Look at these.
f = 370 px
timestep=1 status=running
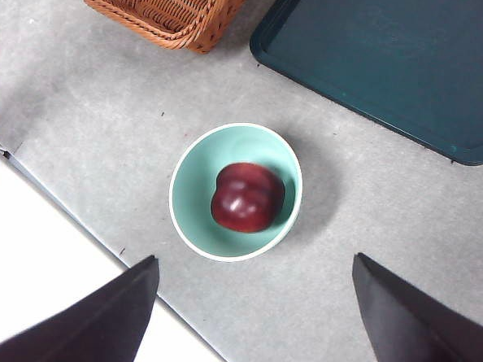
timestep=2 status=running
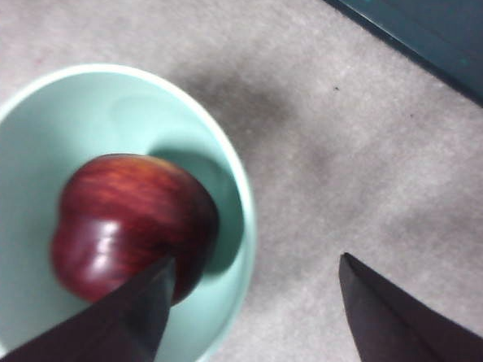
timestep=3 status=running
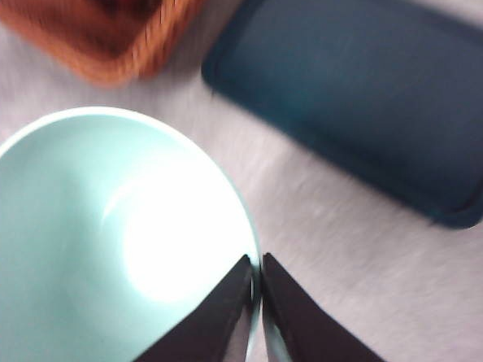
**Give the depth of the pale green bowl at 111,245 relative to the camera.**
0.182 m, roughly.

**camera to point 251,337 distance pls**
0.112 m.

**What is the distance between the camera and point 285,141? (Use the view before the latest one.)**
It's roughly 0.171 m from the lens.

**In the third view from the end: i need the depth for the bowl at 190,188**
Roughly 0.352 m from the viewpoint.

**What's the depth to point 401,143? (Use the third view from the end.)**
Roughly 0.326 m.

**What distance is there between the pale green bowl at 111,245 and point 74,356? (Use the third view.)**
roughly 0.049 m

